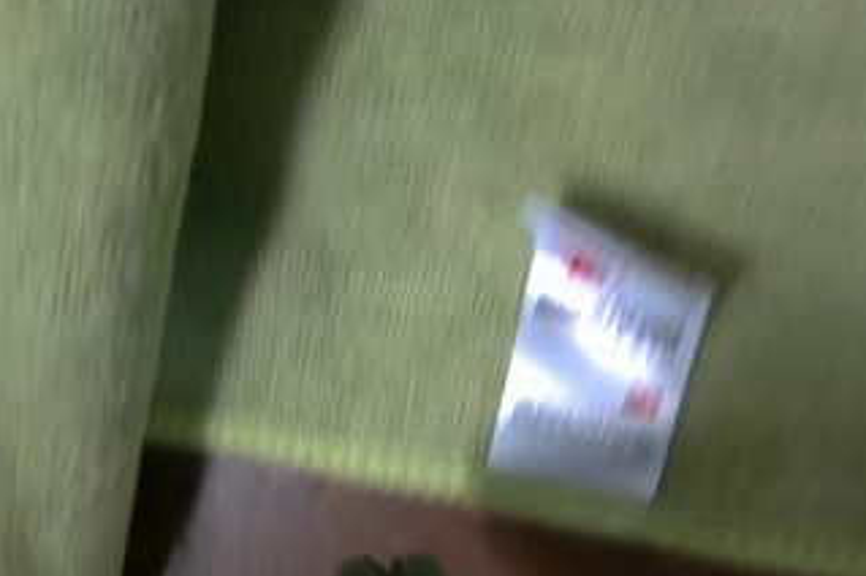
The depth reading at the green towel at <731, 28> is 4.0 inches.
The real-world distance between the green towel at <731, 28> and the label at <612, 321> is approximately 1.5 inches.
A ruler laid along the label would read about 1.2 inches.
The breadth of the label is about 0.8 inches.
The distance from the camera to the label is 4.2 inches.
